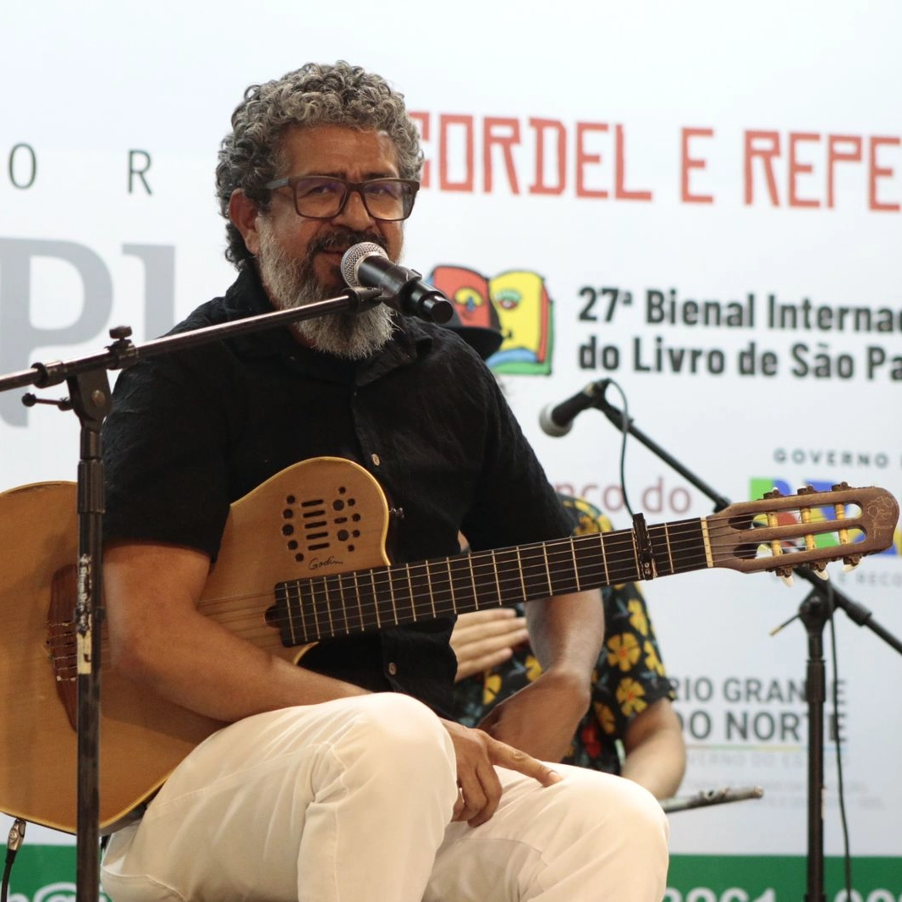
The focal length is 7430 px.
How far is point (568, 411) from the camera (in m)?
8.253
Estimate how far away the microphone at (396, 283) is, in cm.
737.6
